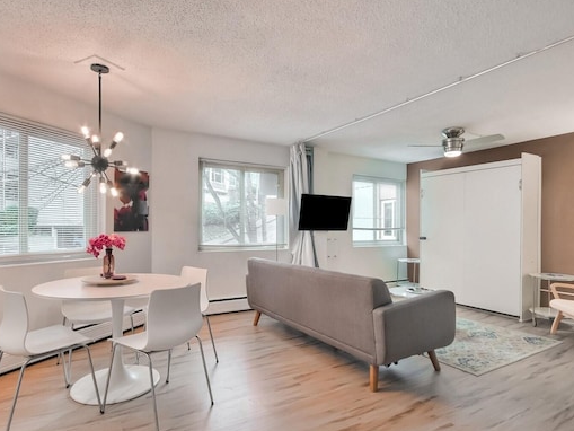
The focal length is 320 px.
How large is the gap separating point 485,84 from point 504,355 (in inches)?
102

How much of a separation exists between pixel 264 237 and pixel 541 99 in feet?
12.4

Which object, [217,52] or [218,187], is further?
[218,187]

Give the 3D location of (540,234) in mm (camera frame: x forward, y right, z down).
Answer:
(4854, 3664, 277)

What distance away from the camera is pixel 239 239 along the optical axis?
4.99 metres

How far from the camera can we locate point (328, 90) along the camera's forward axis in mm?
3240

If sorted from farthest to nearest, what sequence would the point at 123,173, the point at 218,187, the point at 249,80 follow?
1. the point at 218,187
2. the point at 123,173
3. the point at 249,80

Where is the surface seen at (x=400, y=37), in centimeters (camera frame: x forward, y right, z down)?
(232, 78, -123)

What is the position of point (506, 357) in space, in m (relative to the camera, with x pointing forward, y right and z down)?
(3.16, 2.10, 1.36)

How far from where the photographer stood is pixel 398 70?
9.24 feet

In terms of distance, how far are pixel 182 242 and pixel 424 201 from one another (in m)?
4.04

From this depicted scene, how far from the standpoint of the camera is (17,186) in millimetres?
2919

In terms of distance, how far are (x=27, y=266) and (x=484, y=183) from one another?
566cm

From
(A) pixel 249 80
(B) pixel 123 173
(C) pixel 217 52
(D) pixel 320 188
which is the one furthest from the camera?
(D) pixel 320 188

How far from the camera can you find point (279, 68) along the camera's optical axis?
9.00ft

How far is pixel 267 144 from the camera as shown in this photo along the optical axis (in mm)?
5251

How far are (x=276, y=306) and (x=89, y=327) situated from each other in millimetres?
2046

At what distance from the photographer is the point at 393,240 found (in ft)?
22.4

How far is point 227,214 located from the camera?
4.90 meters

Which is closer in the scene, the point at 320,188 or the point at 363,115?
the point at 363,115

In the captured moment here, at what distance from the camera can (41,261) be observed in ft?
10.1

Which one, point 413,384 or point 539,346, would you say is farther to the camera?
point 539,346

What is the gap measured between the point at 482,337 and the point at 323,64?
3341 millimetres
